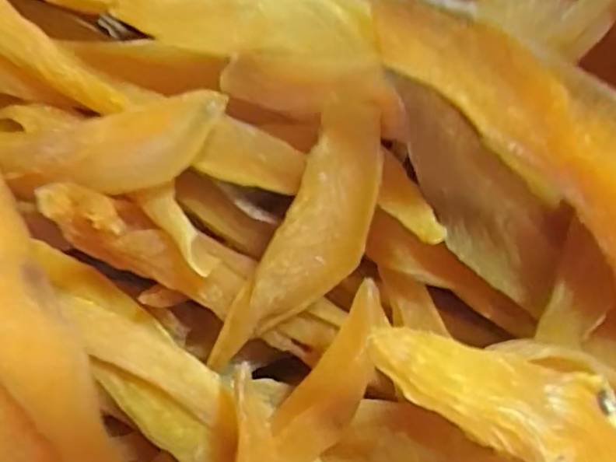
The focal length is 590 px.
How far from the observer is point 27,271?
0.322ft

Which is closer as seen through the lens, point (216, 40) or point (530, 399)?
point (530, 399)

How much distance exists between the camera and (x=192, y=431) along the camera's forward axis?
130 mm

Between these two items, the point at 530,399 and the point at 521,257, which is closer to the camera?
the point at 530,399

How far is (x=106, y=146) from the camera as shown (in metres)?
0.101

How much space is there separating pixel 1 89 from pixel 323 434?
0.107 metres

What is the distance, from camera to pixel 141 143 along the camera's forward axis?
0.334 feet

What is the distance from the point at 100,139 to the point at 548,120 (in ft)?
0.240

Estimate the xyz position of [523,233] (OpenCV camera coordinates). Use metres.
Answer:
(0.043, 0.001, 0.117)

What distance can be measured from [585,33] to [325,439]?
0.298 ft

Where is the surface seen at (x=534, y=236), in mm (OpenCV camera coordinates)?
(45, 1, 118)

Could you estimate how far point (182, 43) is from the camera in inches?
4.39

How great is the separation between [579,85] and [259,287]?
0.221 feet

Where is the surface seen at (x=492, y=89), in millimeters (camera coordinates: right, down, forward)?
(27, -21, 88)

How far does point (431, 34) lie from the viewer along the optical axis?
8.2cm

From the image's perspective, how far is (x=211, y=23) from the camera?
0.110 m

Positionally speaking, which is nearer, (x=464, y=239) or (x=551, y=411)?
(x=551, y=411)

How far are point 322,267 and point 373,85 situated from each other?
0.038 meters

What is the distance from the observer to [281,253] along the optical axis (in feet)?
0.376

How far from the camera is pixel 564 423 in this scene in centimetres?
9.0
